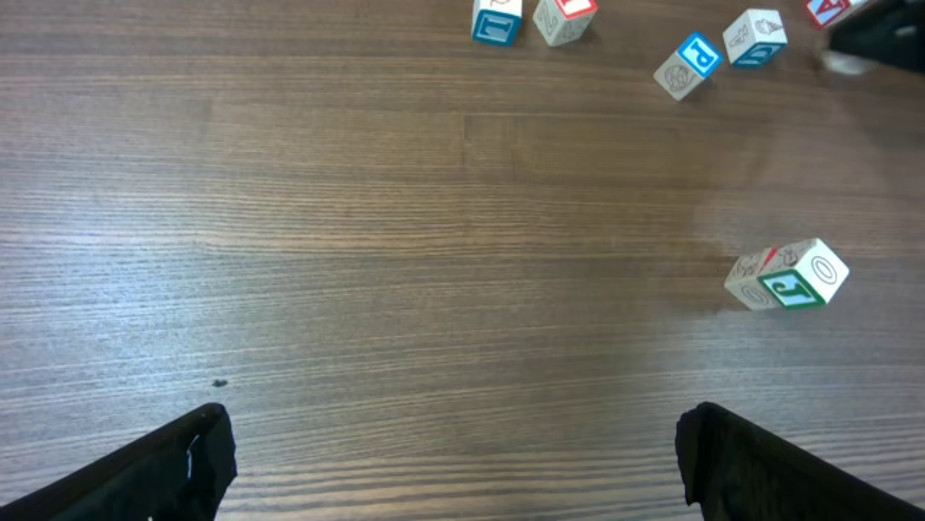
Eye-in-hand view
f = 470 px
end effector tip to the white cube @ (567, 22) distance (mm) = 322
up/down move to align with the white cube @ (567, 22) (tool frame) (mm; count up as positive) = 79
